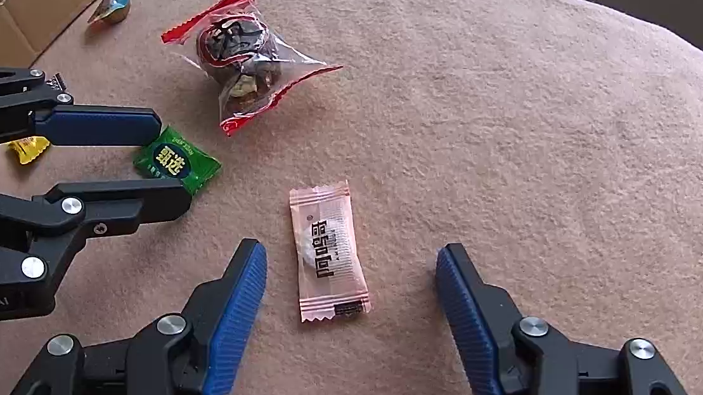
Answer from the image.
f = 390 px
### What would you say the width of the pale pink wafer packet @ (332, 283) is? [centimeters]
~2.0 cm

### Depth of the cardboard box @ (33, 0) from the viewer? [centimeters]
~21.5 cm

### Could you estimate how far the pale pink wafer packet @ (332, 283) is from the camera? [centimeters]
~12.1 cm

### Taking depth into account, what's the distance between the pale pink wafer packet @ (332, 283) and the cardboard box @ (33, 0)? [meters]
~0.305 m

